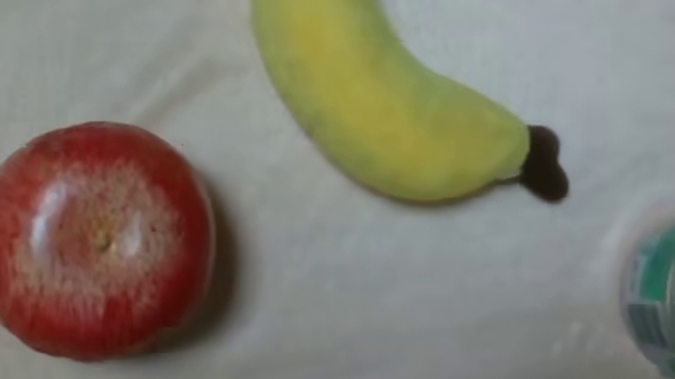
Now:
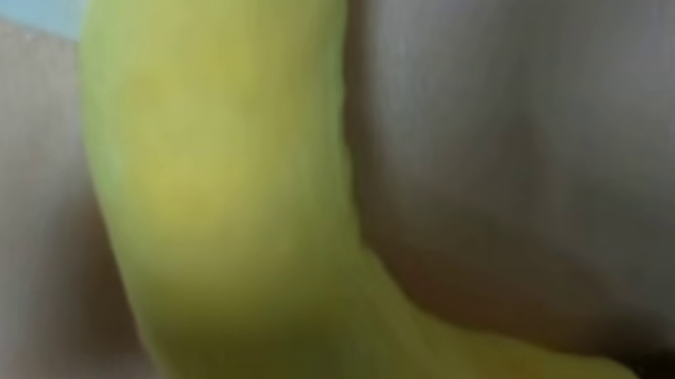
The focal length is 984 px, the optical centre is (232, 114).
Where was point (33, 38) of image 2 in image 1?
out of view
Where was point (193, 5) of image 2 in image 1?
out of view
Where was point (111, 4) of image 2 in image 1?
out of view
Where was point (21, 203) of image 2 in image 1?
out of view
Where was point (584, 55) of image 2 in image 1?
out of view
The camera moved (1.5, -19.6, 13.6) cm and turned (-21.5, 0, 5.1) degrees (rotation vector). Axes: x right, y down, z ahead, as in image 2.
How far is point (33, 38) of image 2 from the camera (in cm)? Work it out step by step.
In image 1: out of view, so can't triangulate
Estimated depth ≈ 18.7 cm
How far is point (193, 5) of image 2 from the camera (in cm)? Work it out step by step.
In image 1: out of view, so can't triangulate
Estimated depth ≈ 14.6 cm
